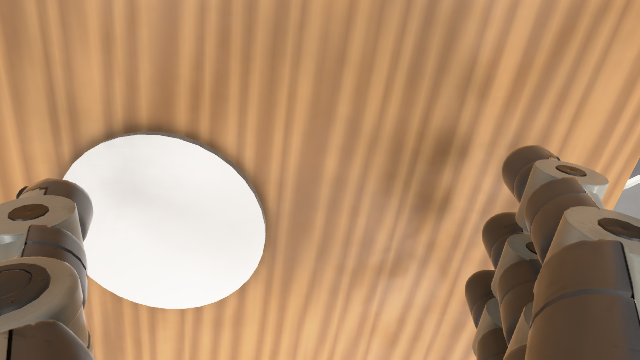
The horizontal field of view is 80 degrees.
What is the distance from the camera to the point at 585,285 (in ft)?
0.220

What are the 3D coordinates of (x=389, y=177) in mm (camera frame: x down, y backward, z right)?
(-1, -197, 36)

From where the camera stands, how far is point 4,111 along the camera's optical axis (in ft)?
0.575

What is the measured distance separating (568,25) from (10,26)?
0.241m

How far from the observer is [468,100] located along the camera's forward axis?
0.182 metres

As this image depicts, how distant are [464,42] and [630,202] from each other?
122.8 centimetres

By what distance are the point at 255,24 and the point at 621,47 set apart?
0.166 meters

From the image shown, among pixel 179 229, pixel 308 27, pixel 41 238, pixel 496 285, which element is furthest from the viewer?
pixel 179 229

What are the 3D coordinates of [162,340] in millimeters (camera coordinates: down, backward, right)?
(100, -238, -99)

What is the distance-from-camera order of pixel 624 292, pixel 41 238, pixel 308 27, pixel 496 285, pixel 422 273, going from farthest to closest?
1. pixel 422 273
2. pixel 308 27
3. pixel 496 285
4. pixel 41 238
5. pixel 624 292

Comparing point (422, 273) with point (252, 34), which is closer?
point (252, 34)

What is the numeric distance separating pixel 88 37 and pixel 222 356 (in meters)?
0.197

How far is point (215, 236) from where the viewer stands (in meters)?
0.200

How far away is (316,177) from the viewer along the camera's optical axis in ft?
0.641

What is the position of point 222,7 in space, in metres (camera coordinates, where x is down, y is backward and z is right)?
(-0.073, -0.161, -0.041)

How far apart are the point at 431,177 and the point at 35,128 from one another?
19.4 cm

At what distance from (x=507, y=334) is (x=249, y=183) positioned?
130 mm

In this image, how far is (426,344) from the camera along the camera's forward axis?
249mm

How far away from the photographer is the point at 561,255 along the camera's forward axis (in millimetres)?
81

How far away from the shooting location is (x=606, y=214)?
9.2 cm

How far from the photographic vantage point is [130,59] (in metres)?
0.168

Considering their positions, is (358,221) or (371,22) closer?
(371,22)

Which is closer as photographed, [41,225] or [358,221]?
[41,225]
